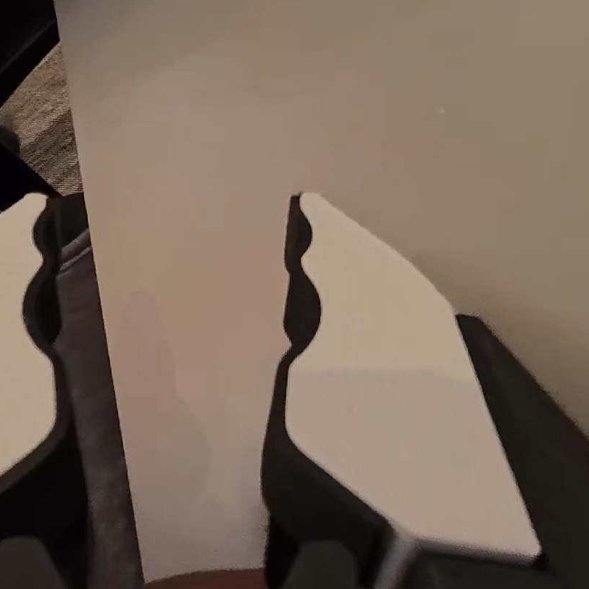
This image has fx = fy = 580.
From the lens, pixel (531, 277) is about 15.4 cm away.
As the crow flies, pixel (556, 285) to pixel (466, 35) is 8.1 cm.
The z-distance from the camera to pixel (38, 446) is 6.7 cm.
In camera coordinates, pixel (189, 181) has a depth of 21.6 cm.
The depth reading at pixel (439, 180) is 17.1 cm.
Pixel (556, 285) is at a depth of 15.1 cm.
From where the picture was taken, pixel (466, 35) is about 18.1 cm away.
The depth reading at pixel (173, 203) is 21.6 cm.
